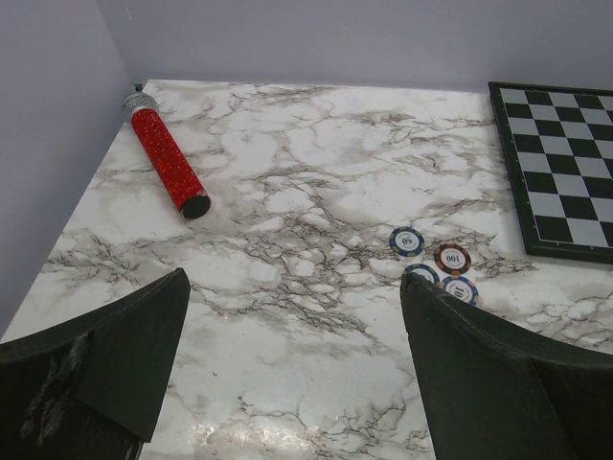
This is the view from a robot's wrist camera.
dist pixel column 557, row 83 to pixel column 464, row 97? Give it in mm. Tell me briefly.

As the crow flies, pixel column 557, row 83 to pixel column 464, row 97 is 146 mm.

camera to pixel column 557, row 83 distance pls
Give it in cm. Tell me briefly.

From the lens, pixel column 557, row 83 is about 58.2 cm away.

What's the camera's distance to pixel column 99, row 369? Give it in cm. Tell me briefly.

The range from the camera to pixel column 99, row 369 is 8.7 cm.

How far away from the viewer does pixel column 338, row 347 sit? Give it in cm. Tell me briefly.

Relative to the camera, pixel column 338, row 347 sits at a depth of 36.0 cm.

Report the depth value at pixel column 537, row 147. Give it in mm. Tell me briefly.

The distance between the lens and pixel column 537, row 147 is 492 mm.

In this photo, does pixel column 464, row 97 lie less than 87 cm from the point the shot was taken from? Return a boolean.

true

